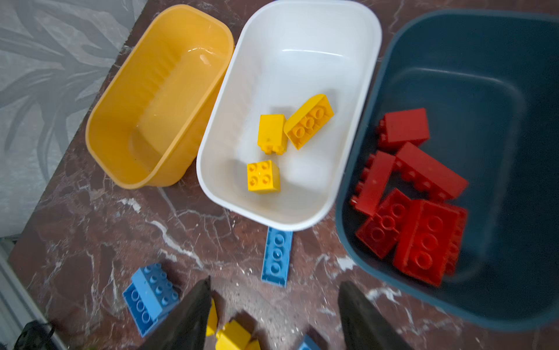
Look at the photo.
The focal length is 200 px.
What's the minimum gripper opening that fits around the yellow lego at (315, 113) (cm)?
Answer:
3.7 centimetres
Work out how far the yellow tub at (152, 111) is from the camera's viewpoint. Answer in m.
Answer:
0.349 metres
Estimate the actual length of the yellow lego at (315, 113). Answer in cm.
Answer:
6.4 centimetres
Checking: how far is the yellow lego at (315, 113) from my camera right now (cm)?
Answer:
24.2 centimetres
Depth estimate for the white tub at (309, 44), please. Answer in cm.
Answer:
27.7 centimetres
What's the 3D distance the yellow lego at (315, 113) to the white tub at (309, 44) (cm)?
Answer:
10.8 centimetres
